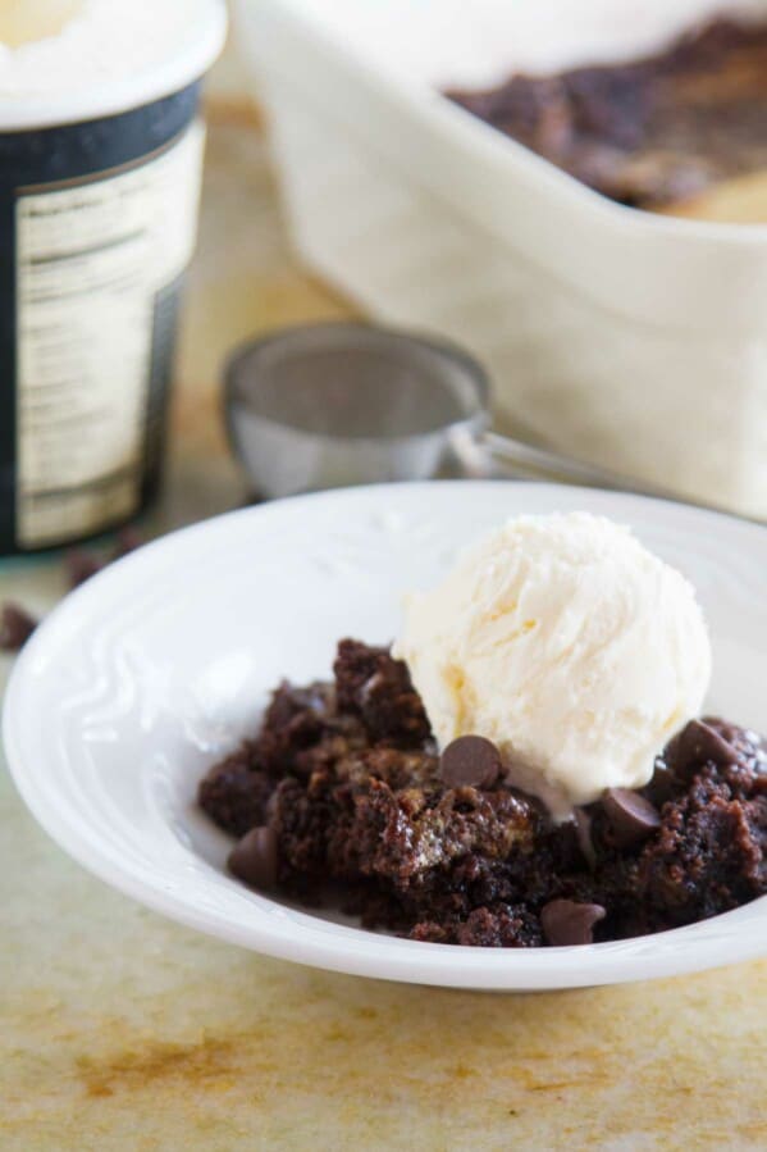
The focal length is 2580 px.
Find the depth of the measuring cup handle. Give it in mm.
582

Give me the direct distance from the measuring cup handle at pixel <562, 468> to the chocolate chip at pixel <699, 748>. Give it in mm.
131

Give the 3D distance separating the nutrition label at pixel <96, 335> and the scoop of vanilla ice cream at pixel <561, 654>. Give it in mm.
153

